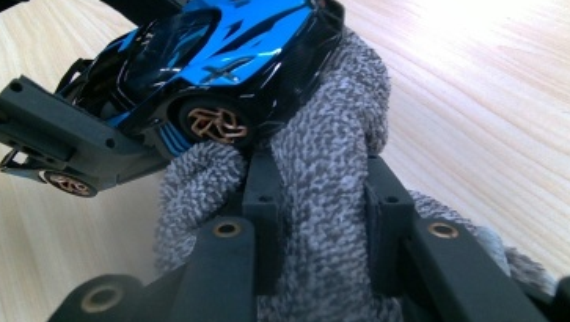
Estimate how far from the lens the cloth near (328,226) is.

7.6 centimeters

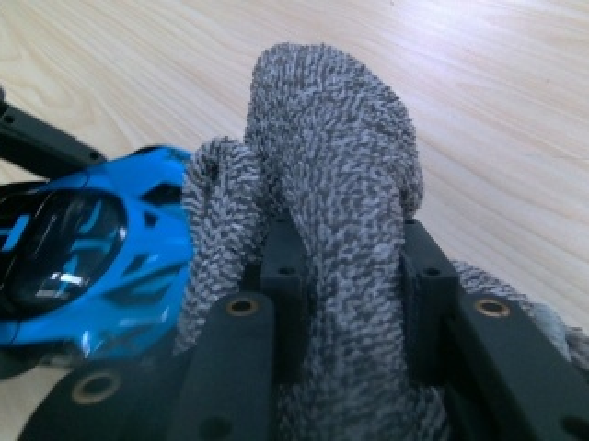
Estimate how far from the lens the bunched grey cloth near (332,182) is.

8.6 centimeters

